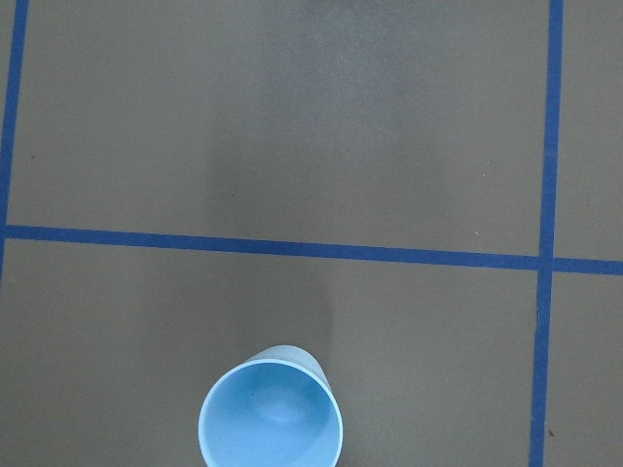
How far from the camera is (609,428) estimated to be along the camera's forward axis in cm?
31.5

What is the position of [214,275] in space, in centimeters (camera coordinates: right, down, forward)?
(-7.1, 3.2, 32.8)

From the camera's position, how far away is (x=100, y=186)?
0.333m

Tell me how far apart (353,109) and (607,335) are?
24.3 centimetres

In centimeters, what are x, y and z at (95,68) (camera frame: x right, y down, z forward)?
(-16.2, -12.3, 33.6)

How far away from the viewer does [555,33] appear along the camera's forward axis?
1.064ft

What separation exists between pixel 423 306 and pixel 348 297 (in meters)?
0.054

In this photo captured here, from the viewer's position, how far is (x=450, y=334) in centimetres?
32.1

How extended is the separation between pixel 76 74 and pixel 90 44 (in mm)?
25

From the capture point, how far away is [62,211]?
0.334m

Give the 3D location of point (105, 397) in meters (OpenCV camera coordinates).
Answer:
(-0.151, 0.122, 0.328)

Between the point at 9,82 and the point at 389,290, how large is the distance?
0.326m

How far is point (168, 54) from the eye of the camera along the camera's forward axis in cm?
33.4

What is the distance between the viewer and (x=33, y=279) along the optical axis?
1.093ft

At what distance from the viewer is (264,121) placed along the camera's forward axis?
13.00 inches

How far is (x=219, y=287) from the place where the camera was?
1.076ft

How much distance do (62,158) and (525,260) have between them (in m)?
0.347

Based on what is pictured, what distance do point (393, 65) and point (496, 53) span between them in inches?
2.95
